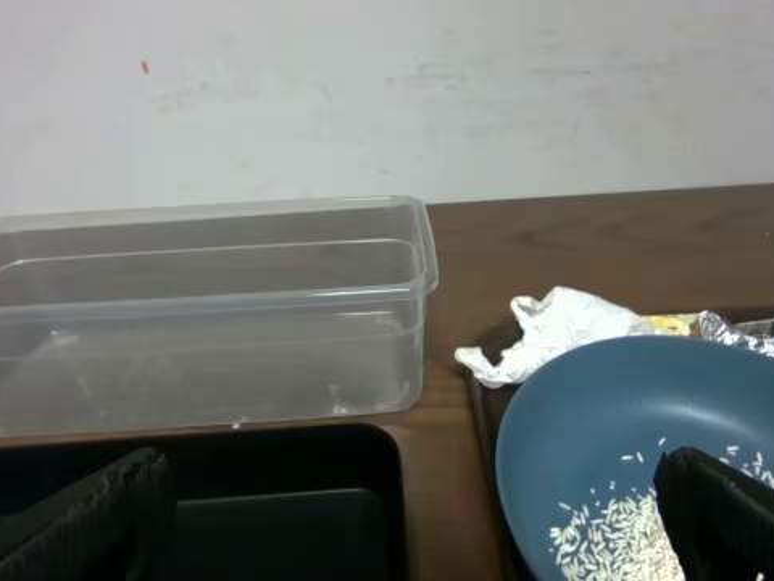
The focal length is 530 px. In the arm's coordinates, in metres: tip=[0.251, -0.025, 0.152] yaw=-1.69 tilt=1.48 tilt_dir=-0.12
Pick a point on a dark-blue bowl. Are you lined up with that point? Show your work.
Dark-blue bowl: at (632, 389)
Where the gripper would land if lowered straight down: below the image
Error right in the image ≈ 0.128 m
Error up in the image ≈ 0.171 m
Image right, in the arm's axes = (cos(yaw), sin(yaw)) = (cos(-1.69), sin(-1.69)) = (-0.119, -0.993)
Image up, in the arm's axes = (-sin(yaw), cos(yaw)) = (0.993, -0.119)
Move = error right × image right + error up × image up = 0.128 × (-0.119, -0.993) + 0.171 × (0.993, -0.119) = (0.155, -0.147) m
Goal = tip + move = (0.251, -0.025) + (0.155, -0.147) = (0.406, -0.172) m
Length of the move = √(0.155² + (-0.147)²) = 0.214 m
Lined up (within 0.02 m)? 0.214 ≥ 0.02, so no
